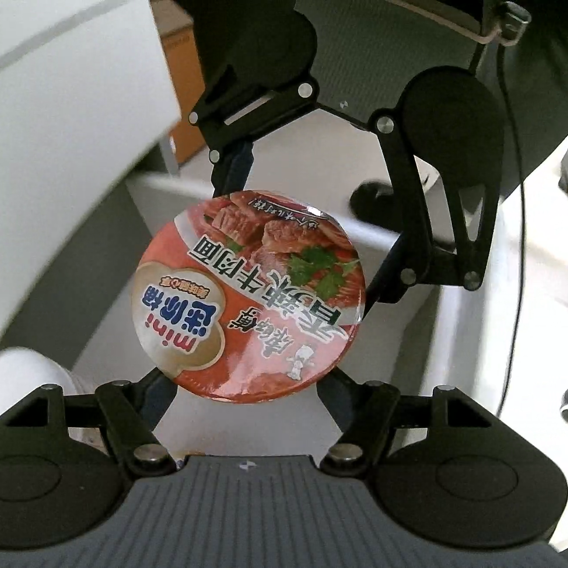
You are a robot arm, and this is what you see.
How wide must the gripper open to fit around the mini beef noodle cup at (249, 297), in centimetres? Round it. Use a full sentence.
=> The width across the mini beef noodle cup at (249, 297) works out to 10 centimetres.
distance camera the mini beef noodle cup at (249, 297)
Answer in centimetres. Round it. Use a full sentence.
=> The mini beef noodle cup at (249, 297) has a depth from the camera of 13 centimetres.
